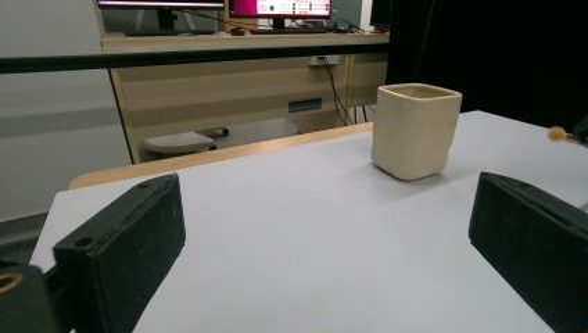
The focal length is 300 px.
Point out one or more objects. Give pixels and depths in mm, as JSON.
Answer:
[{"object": "cream square cup", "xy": [415, 129], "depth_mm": 351}, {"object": "wooden desk", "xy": [229, 77], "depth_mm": 1429}]

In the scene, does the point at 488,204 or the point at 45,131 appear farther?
the point at 45,131

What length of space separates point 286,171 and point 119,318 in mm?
358

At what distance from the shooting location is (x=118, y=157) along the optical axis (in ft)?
4.34

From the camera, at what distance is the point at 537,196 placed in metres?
0.07

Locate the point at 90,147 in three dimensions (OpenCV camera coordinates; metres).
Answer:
(-0.856, -0.080, 1.256)

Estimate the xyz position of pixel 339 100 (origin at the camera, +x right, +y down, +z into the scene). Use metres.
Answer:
(0.261, -0.387, 1.759)

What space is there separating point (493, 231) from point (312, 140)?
50.6 cm

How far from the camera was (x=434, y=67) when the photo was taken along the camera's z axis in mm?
1298

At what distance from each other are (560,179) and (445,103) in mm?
199

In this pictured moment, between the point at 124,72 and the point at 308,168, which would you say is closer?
the point at 308,168

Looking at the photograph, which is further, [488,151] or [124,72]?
[124,72]

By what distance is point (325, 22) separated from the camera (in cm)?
199.9

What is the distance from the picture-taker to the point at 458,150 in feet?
1.57

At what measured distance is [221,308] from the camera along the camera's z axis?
0.22 meters

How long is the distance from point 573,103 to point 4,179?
1.95 m

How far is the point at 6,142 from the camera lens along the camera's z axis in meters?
1.12

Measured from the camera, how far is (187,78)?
134.6 centimetres
